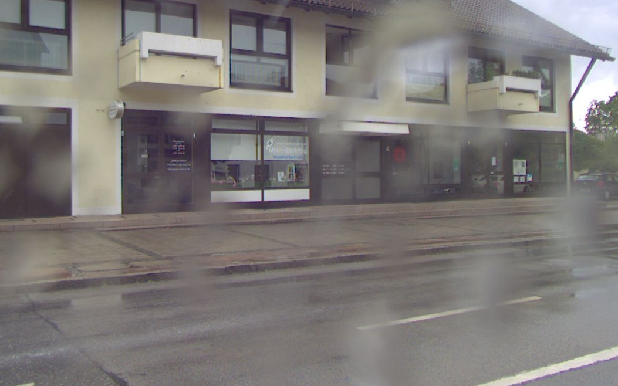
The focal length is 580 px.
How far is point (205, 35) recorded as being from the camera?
14.2m

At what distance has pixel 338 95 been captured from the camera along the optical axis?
18799 millimetres

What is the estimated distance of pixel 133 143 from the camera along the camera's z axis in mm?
23469

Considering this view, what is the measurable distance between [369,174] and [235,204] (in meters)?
5.62

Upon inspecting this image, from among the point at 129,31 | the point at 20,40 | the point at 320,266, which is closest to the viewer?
the point at 320,266

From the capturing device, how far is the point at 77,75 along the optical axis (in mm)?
13542

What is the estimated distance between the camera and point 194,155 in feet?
51.4

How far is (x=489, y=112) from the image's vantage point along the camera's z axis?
23.6m

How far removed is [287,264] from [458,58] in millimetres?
15047

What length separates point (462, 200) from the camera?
20.6 meters

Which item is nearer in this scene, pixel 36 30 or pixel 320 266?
pixel 320 266

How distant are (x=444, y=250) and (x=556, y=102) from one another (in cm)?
1707

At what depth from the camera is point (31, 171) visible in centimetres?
1300

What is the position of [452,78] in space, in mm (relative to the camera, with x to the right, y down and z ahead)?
(5192, -4080, 22216)

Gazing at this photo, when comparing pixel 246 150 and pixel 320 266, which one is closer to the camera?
pixel 320 266

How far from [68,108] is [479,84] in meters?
14.7

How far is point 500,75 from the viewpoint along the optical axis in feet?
70.7

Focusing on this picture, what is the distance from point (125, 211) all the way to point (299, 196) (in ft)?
18.8

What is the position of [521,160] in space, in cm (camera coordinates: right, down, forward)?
(941, -145, 2790)

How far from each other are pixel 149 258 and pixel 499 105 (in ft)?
56.3

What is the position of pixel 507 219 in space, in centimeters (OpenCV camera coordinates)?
(549, 70, 1750)

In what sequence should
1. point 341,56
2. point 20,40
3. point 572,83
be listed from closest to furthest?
point 20,40, point 341,56, point 572,83

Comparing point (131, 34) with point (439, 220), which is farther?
point (439, 220)
